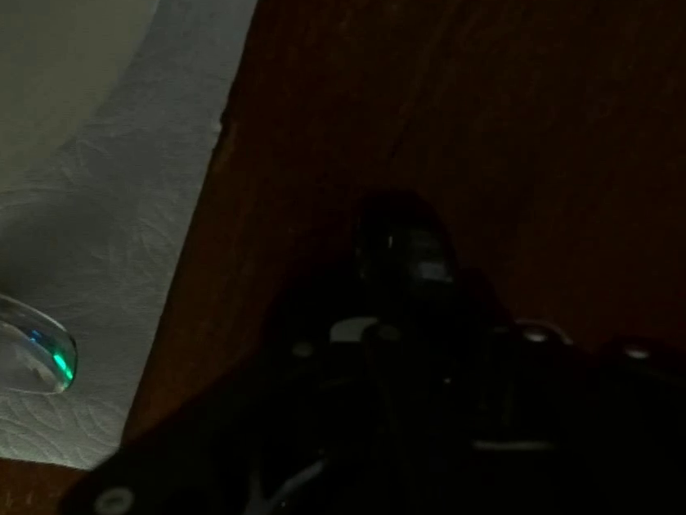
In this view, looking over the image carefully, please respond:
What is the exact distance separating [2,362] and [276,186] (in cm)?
11.5

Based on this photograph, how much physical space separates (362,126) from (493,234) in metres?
0.07

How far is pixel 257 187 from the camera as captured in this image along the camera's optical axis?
216 mm

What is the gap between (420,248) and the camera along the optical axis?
165mm

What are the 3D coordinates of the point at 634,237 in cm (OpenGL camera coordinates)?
(12.2, 0.8, -25.8)

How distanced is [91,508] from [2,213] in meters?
0.15

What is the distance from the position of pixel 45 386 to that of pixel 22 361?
0.039ft

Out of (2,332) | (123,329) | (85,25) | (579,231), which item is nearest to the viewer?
(85,25)

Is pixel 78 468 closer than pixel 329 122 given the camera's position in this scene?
No

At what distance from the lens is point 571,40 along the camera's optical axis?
215 millimetres

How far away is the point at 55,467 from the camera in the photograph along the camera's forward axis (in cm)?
25.5

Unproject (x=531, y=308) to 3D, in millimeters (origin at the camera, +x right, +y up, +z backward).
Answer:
(81, -22, -264)

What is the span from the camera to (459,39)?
0.680ft

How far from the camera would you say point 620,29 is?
217 mm

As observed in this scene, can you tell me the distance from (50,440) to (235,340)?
0.288 feet

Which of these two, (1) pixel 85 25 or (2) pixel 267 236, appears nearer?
(1) pixel 85 25

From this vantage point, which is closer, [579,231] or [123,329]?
[123,329]

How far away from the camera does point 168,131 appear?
0.657 feet

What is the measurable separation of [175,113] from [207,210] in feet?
0.12

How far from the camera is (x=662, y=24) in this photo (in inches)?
8.64

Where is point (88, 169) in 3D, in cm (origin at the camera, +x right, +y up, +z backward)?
(-8.6, 3.0, -20.0)

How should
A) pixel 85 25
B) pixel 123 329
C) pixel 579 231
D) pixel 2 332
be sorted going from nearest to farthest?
1. pixel 85 25
2. pixel 2 332
3. pixel 123 329
4. pixel 579 231

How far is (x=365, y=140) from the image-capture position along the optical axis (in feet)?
0.71
